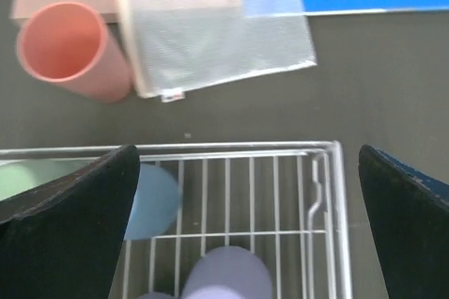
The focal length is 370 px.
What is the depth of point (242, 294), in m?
0.261
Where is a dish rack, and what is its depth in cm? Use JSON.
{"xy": [267, 198], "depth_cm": 44.2}
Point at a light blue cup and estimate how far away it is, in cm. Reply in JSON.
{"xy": [156, 204], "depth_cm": 33.4}
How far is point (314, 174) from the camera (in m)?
0.447
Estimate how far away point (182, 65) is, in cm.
47.5
